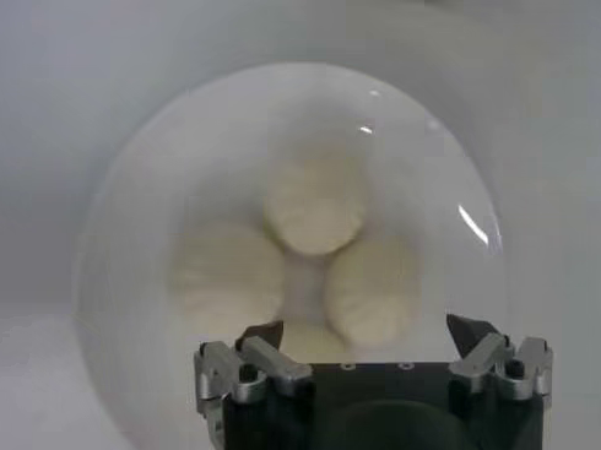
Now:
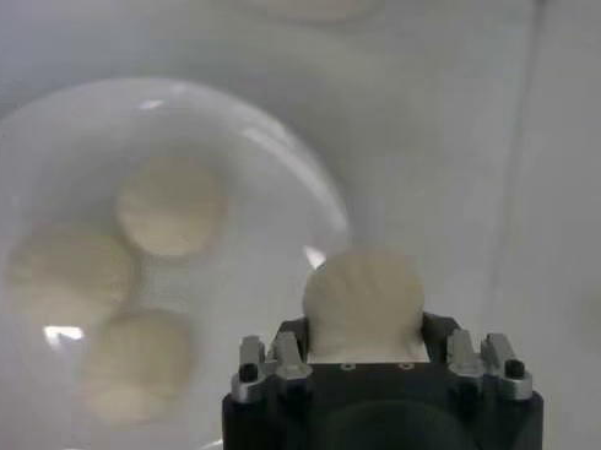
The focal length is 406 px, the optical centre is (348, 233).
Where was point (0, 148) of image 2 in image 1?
[158, 146]
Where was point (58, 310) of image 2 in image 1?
[223, 315]
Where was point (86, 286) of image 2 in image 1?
[250, 288]
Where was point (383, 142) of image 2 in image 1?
[514, 121]
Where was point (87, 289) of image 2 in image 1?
[251, 291]
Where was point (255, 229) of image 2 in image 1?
[400, 221]
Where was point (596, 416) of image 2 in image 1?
out of view
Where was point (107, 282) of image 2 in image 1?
[268, 283]
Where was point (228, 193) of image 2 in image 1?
[371, 183]
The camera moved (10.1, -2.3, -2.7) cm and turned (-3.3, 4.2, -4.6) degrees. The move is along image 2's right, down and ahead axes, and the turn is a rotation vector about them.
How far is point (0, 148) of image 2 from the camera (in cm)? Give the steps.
Same point in image 1: (158, 146)
Lens distortion: small
Without the rotation = (158, 146) rotated by (3.3, -4.2, 4.6) degrees = (126, 100)
Shift in x = 126 − 0 = 126 px
Pixels from centre = 126 − 348 = -222 px
Depth = (focal length × move right − pixels from centre × move ahead) ÷ shift = (406 × 10.1 − (-222) × (-2.7)) ÷ 126 = (4100.6 − 599.4) ÷ 126 = 3501.2 ÷ 126 = 27.8 cm
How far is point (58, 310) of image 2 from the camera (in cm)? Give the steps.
Same point in image 1: (223, 315)
Lens distortion: small
Without the rotation = (223, 315) rotated by (3.3, -4.2, 4.6) degrees = (186, 281)
Shift in x = 186 − 58 = 128 px
Pixels from centre = 186 − 348 = -162 px
Depth = (focal length × move right − pixels from centre × move ahead) ÷ shift = (406 × 10.1 − (-162) × (-2.7)) ÷ 128 = (4100.6 − 437.4) ÷ 128 = 3663.2 ÷ 128 = 28.6 cm
